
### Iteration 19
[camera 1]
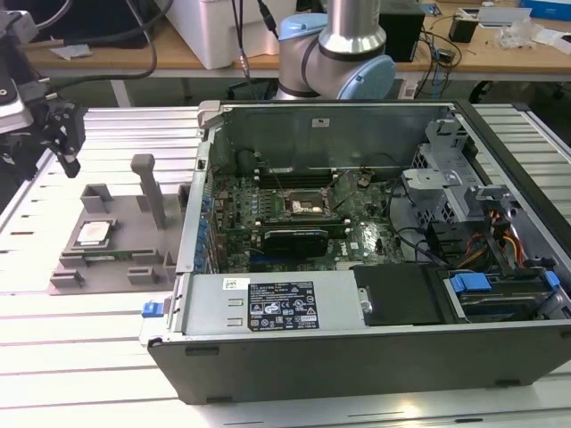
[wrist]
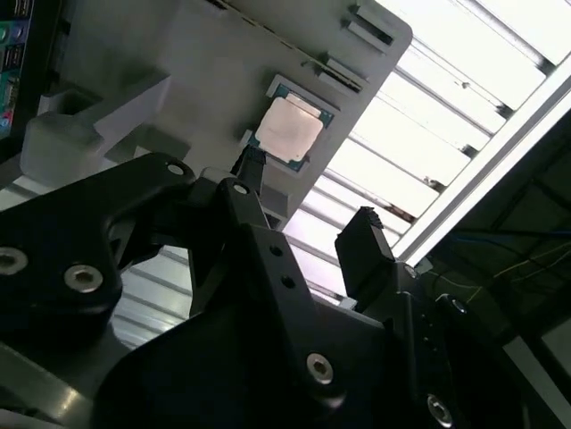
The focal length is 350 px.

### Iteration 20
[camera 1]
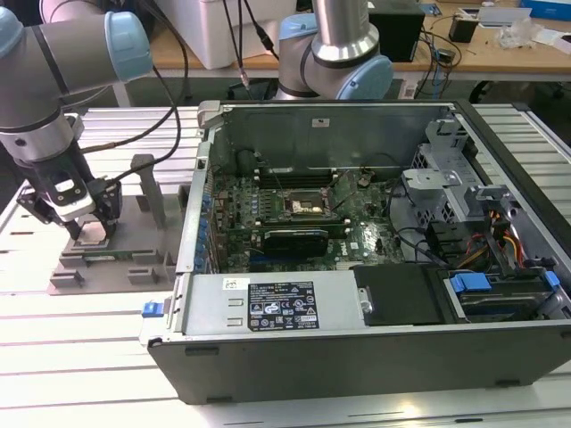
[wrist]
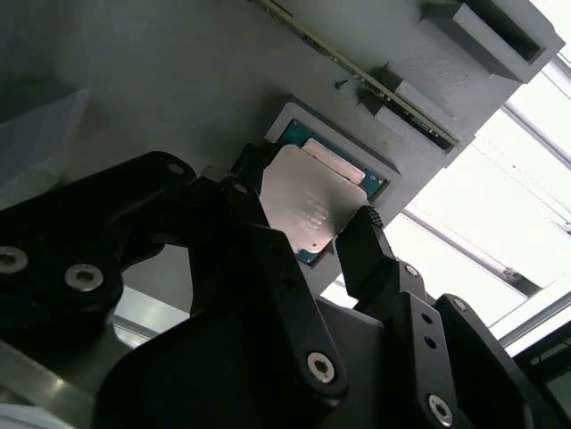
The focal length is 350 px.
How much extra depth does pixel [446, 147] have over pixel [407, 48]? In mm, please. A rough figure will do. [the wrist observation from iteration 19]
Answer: 47 millimeters
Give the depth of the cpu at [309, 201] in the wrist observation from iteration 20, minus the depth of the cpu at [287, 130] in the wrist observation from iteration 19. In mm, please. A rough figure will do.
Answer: -119 millimeters
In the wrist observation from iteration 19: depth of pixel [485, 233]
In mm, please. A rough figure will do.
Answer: 1196 millimeters
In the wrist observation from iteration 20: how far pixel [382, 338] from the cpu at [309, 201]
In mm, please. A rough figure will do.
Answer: 70 millimeters
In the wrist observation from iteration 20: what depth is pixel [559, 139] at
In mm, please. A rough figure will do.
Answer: 154 millimeters
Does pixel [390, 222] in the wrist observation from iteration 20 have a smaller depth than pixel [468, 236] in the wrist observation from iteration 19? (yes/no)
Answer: Yes
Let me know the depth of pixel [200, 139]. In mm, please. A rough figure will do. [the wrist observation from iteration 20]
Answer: 147 millimeters
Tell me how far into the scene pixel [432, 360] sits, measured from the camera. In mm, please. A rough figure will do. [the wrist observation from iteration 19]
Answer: 81 millimeters
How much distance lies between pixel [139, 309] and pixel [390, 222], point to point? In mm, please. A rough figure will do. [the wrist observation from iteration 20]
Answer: 149 millimeters
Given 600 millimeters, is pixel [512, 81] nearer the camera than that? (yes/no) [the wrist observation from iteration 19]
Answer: Yes
